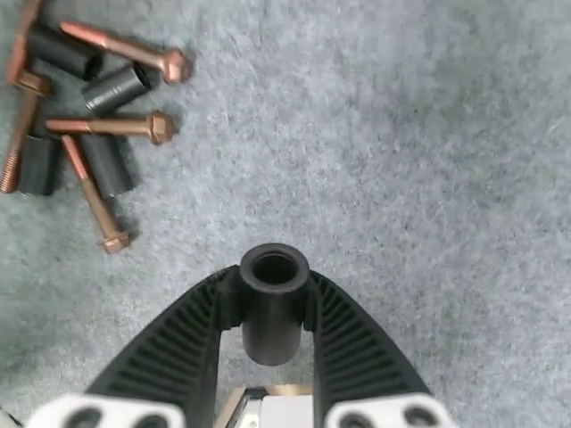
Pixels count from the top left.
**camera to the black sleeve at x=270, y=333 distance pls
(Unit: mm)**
124 mm

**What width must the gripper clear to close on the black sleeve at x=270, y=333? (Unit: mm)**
18 mm

